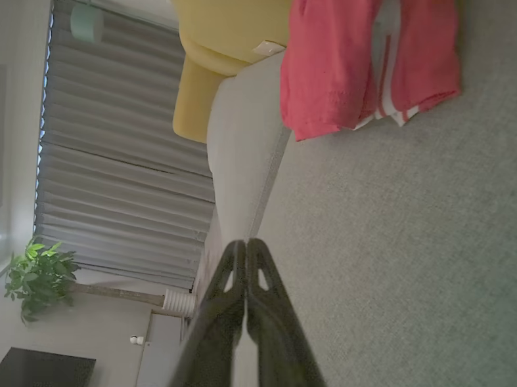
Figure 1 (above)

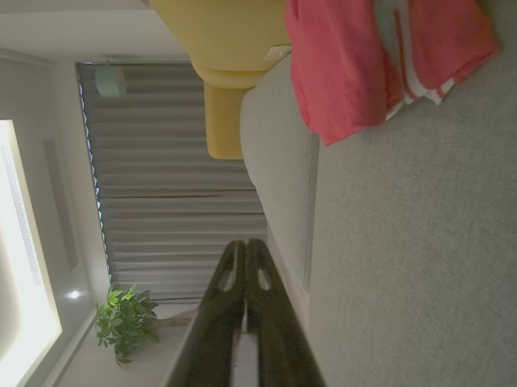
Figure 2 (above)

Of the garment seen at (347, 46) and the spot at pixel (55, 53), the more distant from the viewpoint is the spot at pixel (55, 53).
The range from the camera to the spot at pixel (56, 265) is 10.9 feet.
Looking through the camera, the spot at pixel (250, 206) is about 13.3 feet away.
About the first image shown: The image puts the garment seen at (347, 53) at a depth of 0.6 feet.
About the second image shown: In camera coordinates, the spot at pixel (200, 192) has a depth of 13.0 feet.
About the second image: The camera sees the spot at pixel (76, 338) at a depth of 11.2 feet.
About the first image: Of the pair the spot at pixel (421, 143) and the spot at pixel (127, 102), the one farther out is the spot at pixel (127, 102).
